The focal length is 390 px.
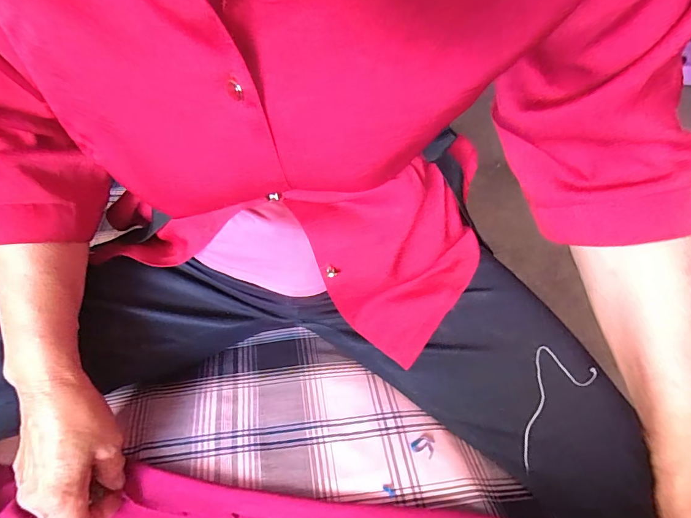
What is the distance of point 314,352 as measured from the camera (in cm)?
44.5

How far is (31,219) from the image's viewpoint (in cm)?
30.1

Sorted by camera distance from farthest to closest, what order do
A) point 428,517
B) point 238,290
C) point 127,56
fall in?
point 238,290 → point 428,517 → point 127,56

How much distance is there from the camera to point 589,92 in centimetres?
23.5

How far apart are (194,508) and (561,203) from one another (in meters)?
0.397

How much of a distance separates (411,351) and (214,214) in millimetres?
218

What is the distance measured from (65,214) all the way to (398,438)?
356 millimetres

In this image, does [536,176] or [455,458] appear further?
[455,458]

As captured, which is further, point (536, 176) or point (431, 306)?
point (431, 306)

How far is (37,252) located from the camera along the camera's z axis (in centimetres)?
30.5

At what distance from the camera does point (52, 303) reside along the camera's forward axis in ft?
1.004

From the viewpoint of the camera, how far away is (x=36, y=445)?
11.25 inches

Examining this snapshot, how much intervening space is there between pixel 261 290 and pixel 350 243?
0.113 metres

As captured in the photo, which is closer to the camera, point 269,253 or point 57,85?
point 57,85

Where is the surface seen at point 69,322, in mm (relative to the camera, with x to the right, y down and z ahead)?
(-228, 53, 317)

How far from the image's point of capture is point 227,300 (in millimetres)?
400

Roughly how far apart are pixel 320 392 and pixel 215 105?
0.304 meters

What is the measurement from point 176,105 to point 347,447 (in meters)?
0.325

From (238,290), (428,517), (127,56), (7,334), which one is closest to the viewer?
(127,56)

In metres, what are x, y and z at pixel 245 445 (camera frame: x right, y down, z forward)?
(-0.097, 0.182, 0.377)

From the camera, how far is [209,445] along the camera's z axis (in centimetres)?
37.9

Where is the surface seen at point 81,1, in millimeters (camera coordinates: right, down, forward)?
(-125, -122, 182)

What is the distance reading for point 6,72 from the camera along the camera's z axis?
242 mm
